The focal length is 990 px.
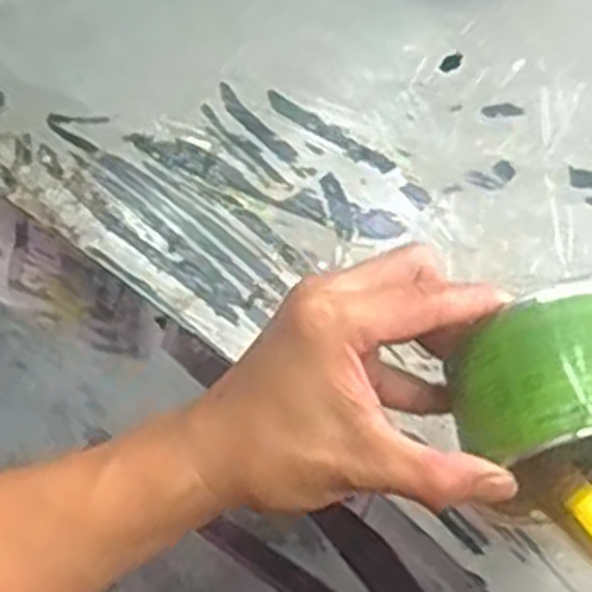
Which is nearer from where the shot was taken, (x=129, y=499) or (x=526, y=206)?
(x=129, y=499)

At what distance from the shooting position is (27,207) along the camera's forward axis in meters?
0.589

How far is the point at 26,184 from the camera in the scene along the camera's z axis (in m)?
0.595

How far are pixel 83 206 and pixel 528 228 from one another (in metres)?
0.259

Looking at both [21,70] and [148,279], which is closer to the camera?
[148,279]

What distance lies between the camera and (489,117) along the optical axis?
1.964 ft

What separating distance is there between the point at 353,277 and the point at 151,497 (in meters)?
0.116

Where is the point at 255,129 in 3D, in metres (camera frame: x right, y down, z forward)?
(-0.024, -0.101, 0.606)

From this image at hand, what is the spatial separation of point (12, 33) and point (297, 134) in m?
0.203

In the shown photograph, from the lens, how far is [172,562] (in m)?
1.380

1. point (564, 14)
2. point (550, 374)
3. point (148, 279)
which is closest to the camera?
point (550, 374)

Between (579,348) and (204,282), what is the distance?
0.830 feet

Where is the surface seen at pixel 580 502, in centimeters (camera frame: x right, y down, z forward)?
(10.8, 7.9, 37.0)

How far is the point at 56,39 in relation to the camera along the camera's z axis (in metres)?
0.648

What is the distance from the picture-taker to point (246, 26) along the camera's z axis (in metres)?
0.642

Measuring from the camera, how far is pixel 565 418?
0.356 m

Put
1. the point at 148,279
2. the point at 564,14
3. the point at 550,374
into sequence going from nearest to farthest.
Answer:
the point at 550,374 → the point at 148,279 → the point at 564,14

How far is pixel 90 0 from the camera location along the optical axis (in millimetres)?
662

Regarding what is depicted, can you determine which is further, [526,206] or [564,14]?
[564,14]

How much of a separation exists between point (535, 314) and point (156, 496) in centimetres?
16.2

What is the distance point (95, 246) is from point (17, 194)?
0.060 m

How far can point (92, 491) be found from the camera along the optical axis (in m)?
0.384

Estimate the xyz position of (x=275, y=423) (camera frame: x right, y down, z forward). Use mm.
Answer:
(-8, 48, 375)
